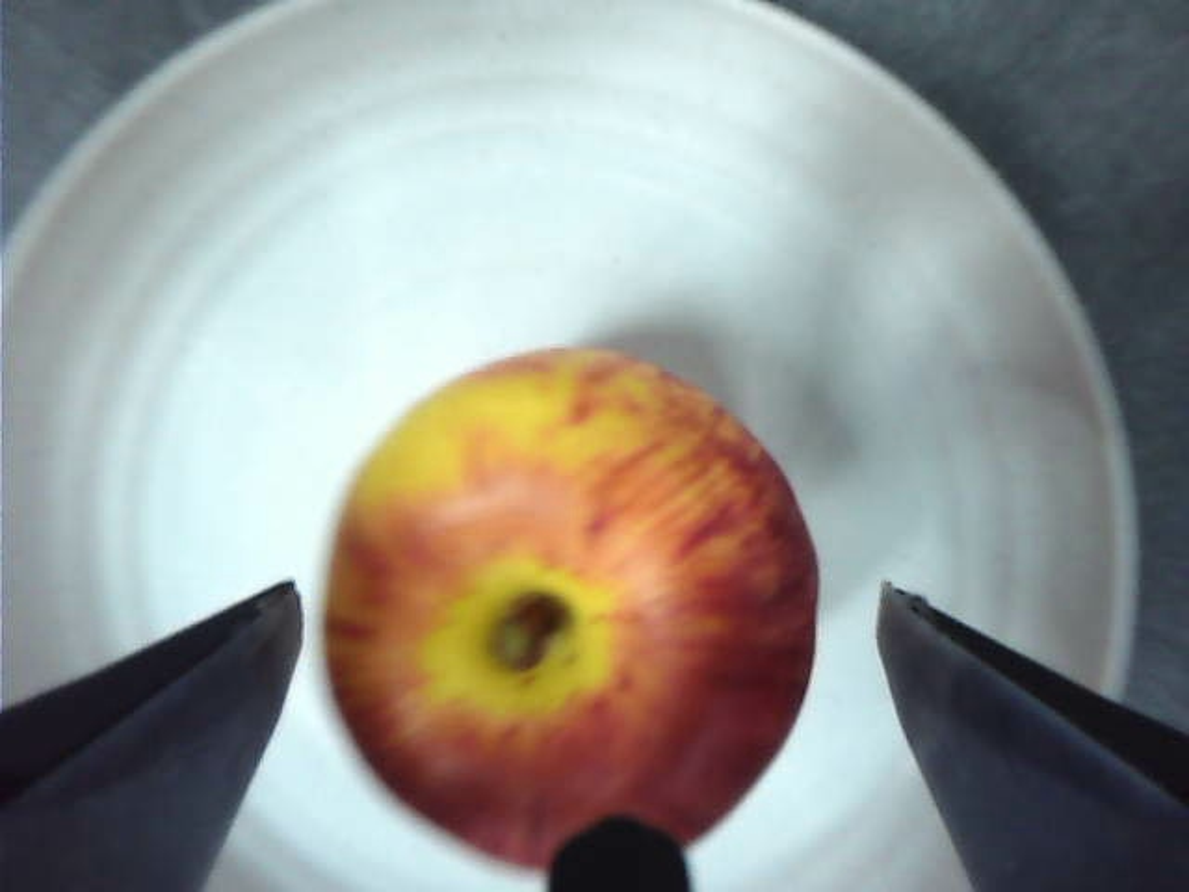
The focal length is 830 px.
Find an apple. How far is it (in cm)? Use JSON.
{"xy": [571, 599], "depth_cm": 10.2}
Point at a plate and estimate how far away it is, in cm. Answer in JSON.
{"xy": [361, 199], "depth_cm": 16.0}
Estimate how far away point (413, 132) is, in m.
0.16
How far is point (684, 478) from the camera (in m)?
0.10
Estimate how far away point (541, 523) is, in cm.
9.8
